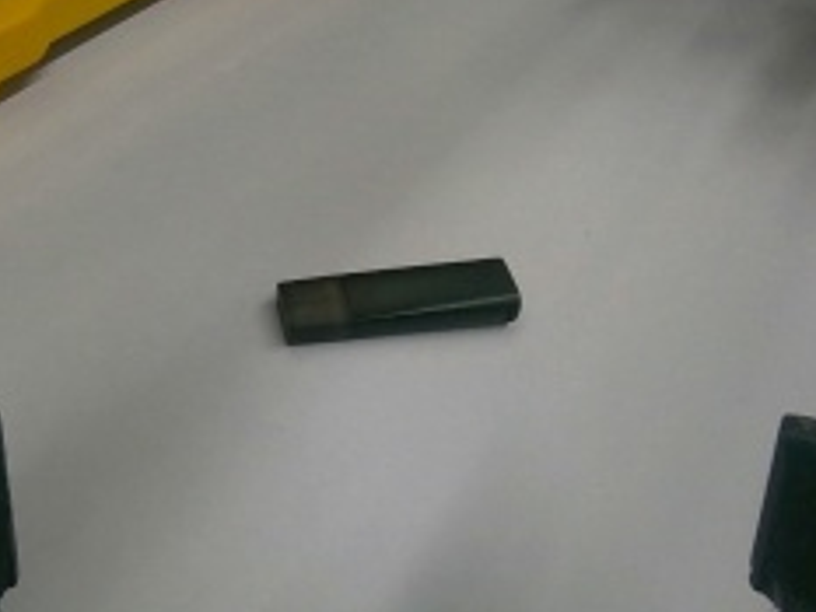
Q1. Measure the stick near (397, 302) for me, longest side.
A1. 62 millimeters

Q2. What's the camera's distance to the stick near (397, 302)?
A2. 190 millimeters

